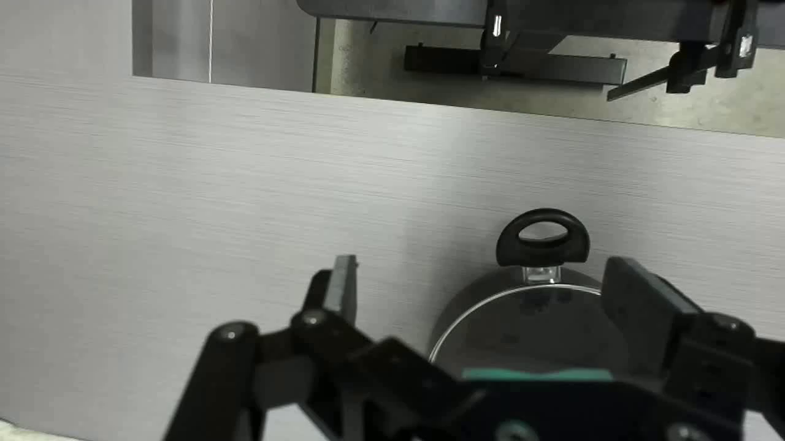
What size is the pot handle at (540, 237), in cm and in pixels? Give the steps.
Real size ≈ 8.3 cm
Edge pixels: (498, 237), (589, 237)
Apparent size = 589 − 498 = 91 px
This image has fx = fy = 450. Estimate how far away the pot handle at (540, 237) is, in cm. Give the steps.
Distance = focal length × real size / apparent size = 450 × 8.3 / 91 = 41.0 cm
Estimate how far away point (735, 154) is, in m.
0.470
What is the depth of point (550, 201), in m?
0.508
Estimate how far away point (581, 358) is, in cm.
47.2
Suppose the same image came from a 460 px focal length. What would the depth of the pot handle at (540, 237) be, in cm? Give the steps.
Distance = focal length × real size / apparent size = 460 × 8.3 / 91 = 42.0 cm
